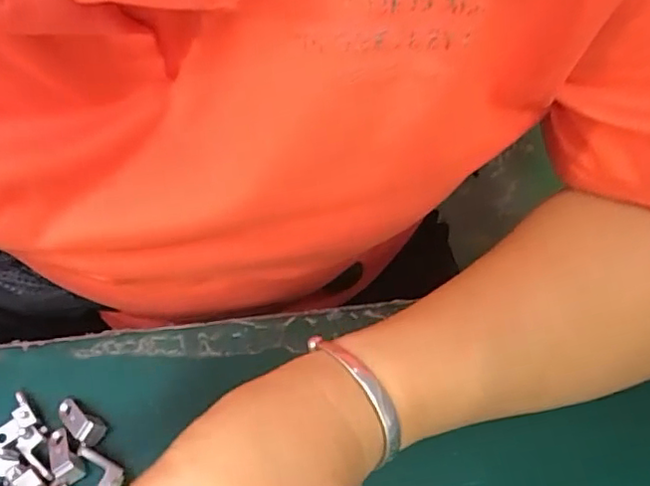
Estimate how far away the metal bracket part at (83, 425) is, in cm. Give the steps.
Edge pixels: (59, 406), (102, 438)
Actual size ~ 2.4 cm
Size in pixels = sqrt((102 - 59)**2 + (438 - 406)**2) = 54 px
Focal length ~ 600 px
Distance = focal length * actual size / size in pixels = 600 * 2.4 / 54 = 26.7 cm
